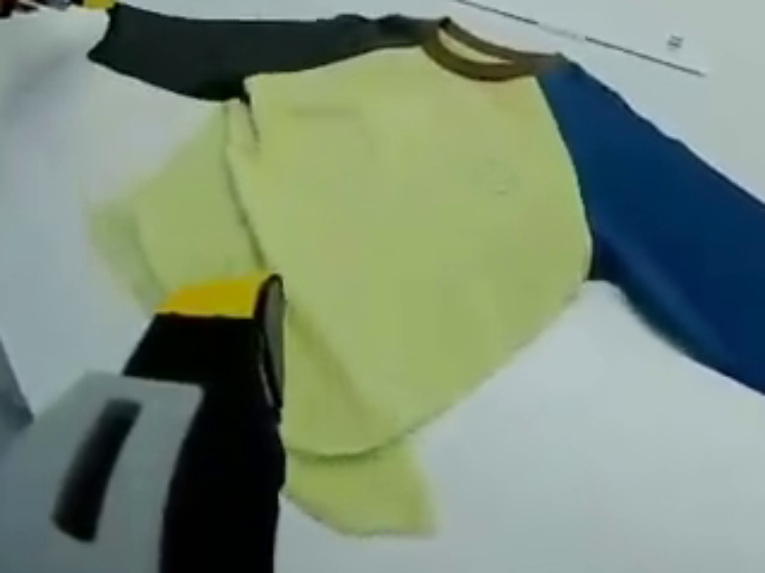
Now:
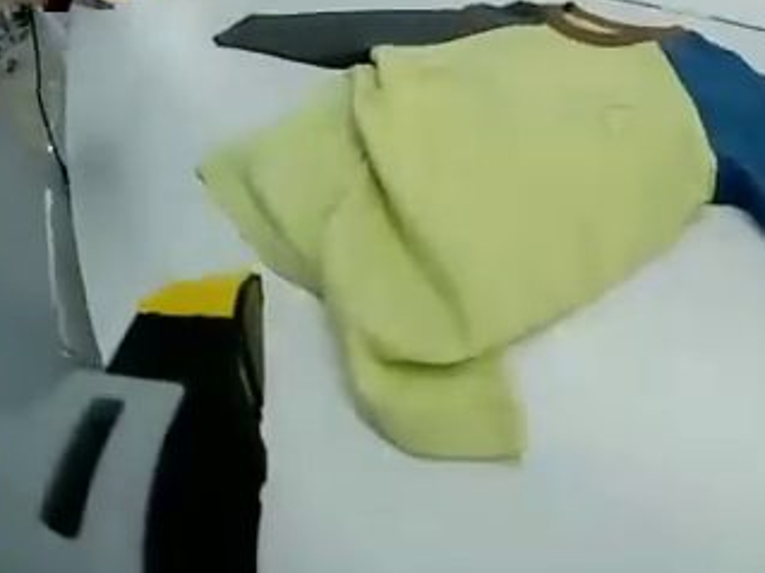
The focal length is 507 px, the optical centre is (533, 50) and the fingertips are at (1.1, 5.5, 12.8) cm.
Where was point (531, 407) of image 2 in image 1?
[431, 489]
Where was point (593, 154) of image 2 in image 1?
[469, 224]
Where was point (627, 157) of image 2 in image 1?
[503, 227]
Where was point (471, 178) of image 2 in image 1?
[350, 253]
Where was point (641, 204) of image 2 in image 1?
[517, 282]
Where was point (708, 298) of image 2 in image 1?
[586, 383]
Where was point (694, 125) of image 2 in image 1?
[571, 186]
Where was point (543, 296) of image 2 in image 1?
[425, 385]
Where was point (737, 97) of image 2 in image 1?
[616, 149]
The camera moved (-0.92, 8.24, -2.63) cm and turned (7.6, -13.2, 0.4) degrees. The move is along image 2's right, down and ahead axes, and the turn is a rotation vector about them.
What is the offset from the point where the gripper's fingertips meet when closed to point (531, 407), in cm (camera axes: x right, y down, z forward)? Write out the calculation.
Same point in image 1: (431, 489)
Lens distortion: too large to triangulate
Depth by eye: about 17.6 cm
Right of the camera: about -0.1 cm
Down from the camera: about 15.2 cm
From the fingertips = (right, down, depth) - fingertips = (-0.1, 15.2, 17.6) - (1.1, 5.5, 12.8) = (-1.2, 9.7, 4.8) cm
Between the fingers? no
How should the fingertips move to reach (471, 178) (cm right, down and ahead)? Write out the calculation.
Same point in image 1: (350, 253)
Lens distortion: too large to triangulate
Depth by eye: about 30.4 cm
Right of the camera: about -3.9 cm
Down from the camera: about 7.9 cm
From the fingertips = (right, down, depth) - fingertips = (-3.9, 7.9, 30.4) - (1.1, 5.5, 12.8) = (-5.0, 2.4, 17.6) cm
Between the fingers? no
